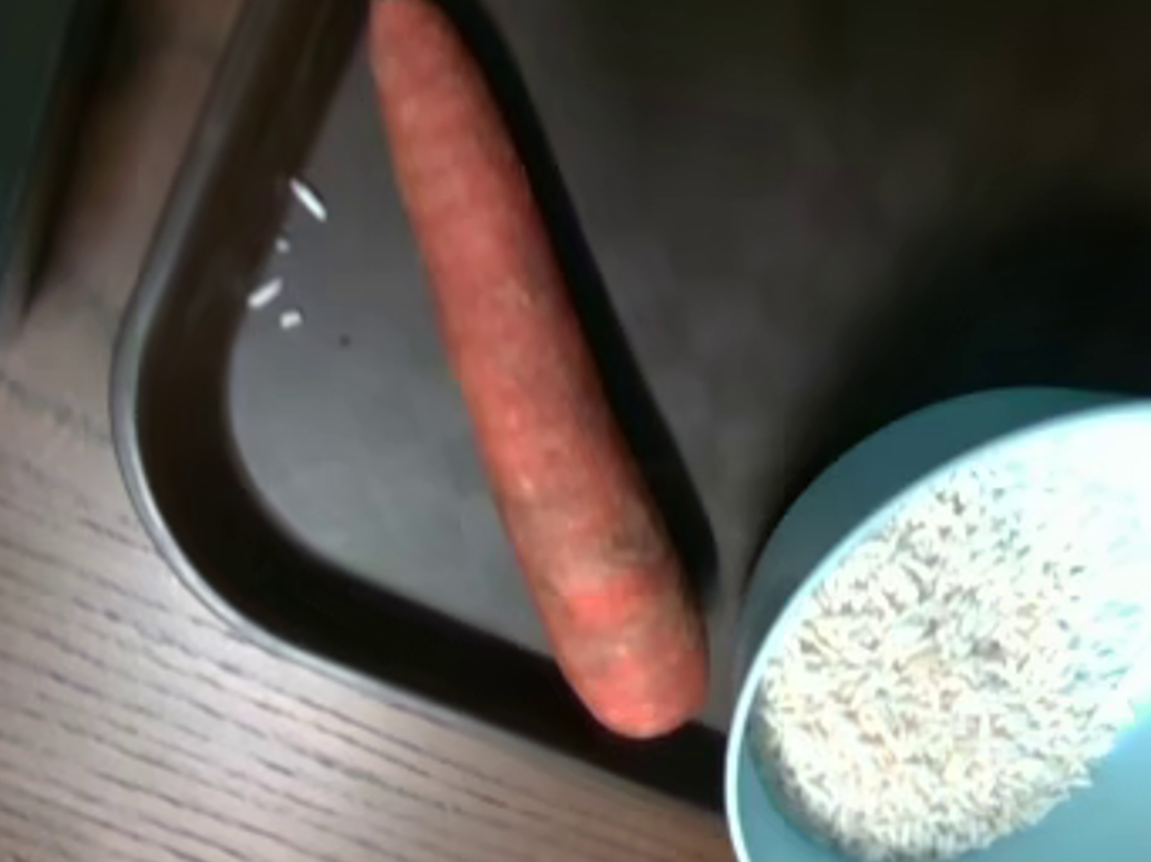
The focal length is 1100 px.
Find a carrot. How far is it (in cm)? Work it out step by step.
Pixel: (573, 500)
Edge pixels: (459, 376), (581, 327)
Span in pixels = sqrt((581 - 459)^2 + (376 - 327)^2) = 131 px
Physical span: about 2.1 cm
Depth = focal length * physical span / span in pixels = 1100 * 2.1 / 131 = 17.6 cm
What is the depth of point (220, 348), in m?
0.186
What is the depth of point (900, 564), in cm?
20.0
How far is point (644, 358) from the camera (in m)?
0.195
